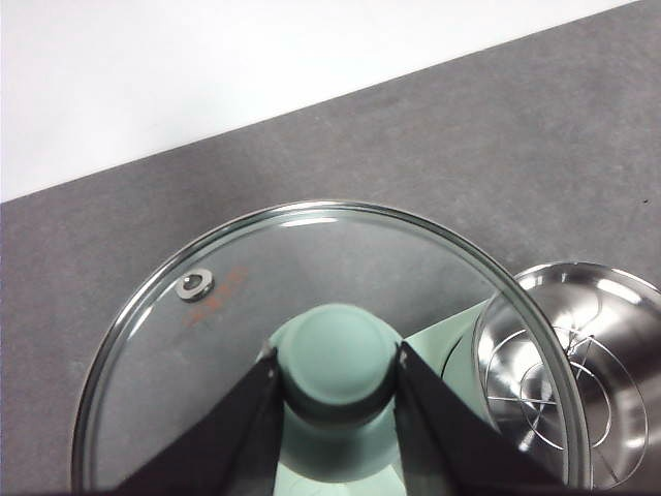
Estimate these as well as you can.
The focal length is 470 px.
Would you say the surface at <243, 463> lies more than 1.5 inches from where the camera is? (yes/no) Yes.
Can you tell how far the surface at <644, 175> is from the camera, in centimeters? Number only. 53.7
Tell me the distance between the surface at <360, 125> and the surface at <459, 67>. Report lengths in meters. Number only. 0.170
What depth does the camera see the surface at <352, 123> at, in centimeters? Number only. 55.2
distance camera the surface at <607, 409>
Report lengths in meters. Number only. 0.339
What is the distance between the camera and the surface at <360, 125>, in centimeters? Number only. 55.1
